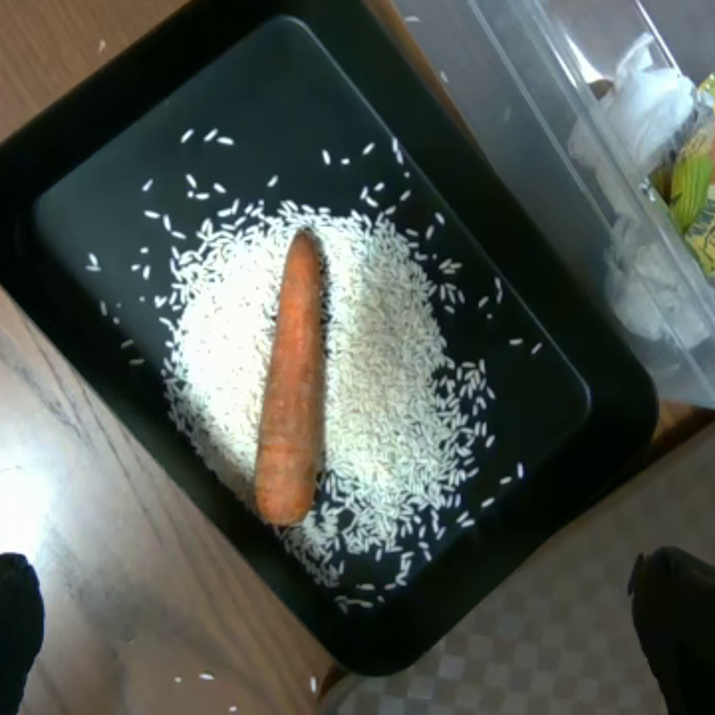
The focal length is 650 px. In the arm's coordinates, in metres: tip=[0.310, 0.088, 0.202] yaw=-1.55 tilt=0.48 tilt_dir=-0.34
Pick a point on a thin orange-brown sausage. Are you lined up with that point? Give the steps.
Thin orange-brown sausage: pixel (290, 439)
Spot straight below the gripper: (247, 426)
Error right in the image ≈ 0.018 m
Error up in the image ≈ -0.003 m
Image right, in the arm's axes = (cos(yaw), sin(yaw)) = (cos(-1.55), sin(-1.55)) = (0.021, -1.000)
Image up, in the arm's axes = (-sin(yaw), cos(yaw)) = (1.000, 0.021)
Move = error right × image right + error up × image up = 0.018 × (0.021, -1.000) + (-0.003) × (1.000, 0.021) = (-0.003, -0.018) m
Goal = tip + move = (0.310, 0.088) + (-0.003, -0.018) = (0.307, 0.070) m
Distance to move = √((-0.003)² + (-0.018)²) = 0.018 m
Lined up (within 0.02 m)? 0.018 < 0.02, so yes
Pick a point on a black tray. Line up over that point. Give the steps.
Black tray: pixel (281, 70)
Spot straight below the gripper: (247, 426)
Error right in the image ≈ 0.013 m
Error up in the image ≈ 0.166 m
Image right, in the arm's axes = (cos(yaw), sin(yaw)) = (cos(-1.55), sin(-1.55)) = (0.021, -1.000)
Image up, in the arm's axes = (-sin(yaw), cos(yaw)) = (1.000, 0.021)
Move = error right × image right + error up × image up = 0.013 × (0.021, -1.000) + 0.166 × (1.000, 0.021) = (0.166, -0.010) m
Goal = tip + move = (0.310, 0.088) + (0.166, -0.010) = (0.476, 0.078) m
Distance to move = √(0.166² + (-0.010)²) = 0.166 m
Already lined up (within 0.02 m)? 0.166 ≥ 0.02, so no
